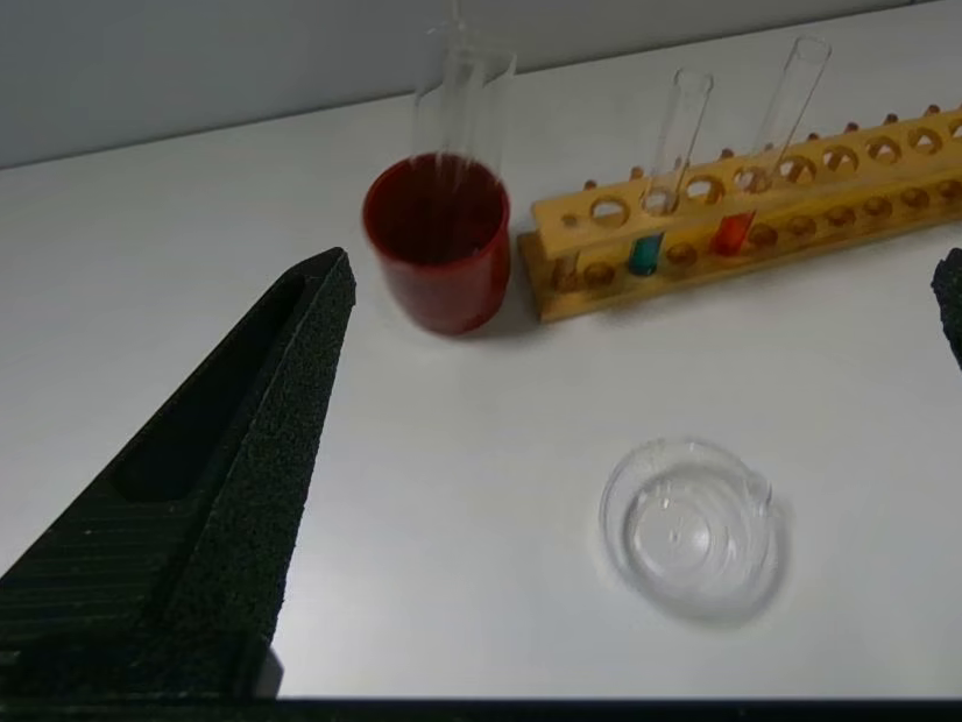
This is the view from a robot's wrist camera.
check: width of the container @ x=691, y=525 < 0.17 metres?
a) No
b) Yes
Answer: b)
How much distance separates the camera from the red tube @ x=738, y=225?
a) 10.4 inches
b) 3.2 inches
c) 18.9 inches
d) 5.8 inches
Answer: c)
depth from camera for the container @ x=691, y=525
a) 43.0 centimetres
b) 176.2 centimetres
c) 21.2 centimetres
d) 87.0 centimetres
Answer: a)
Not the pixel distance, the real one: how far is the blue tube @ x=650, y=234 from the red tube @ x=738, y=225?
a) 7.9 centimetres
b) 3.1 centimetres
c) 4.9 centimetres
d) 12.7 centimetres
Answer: a)
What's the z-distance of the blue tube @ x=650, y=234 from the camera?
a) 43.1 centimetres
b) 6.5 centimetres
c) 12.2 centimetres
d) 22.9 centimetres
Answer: a)
